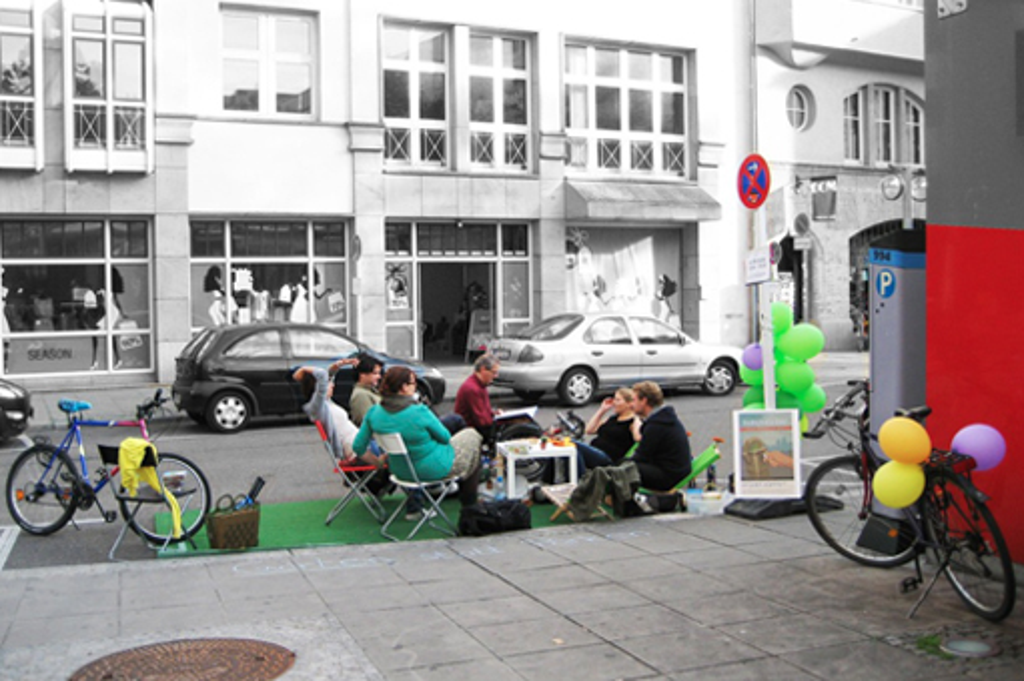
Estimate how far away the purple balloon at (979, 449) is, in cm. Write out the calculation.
Edge pixels: (960, 429), (1001, 462)
True size ≈ 29.0 cm
Apparent size = sqrt((1001 - 960)^2 + (462 - 429)^2) = 53 px
Focal length ≈ 1130 px
Distance = focal length * true size / apparent size = 1130 * 29.0 / 53 = 618.3 cm
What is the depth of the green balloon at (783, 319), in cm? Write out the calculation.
Edge pixels: (776, 301), (780, 336)
True size ≈ 31.3 cm
Apparent size = sqrt((780 - 776)^2 + (336 - 301)^2) = 35 px
Distance = focal length * true size / apparent size = 1130 * 31.3 / 35 = 1010.5 cm
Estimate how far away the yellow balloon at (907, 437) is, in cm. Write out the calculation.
Edge pixels: (877, 440), (930, 440)
True size ≈ 29.2 cm
Apparent size = 930 - 877 = 53 px
Distance = focal length * true size / apparent size = 1130 * 29.2 / 53 = 622.6 cm
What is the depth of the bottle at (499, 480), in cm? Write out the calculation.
Edge pixels: (500, 455), (500, 498)
True size ≈ 38.5 cm
Apparent size = 498 - 455 = 43 px
Distance = focal length * true size / apparent size = 1130 * 38.5 / 43 = 1011.7 cm
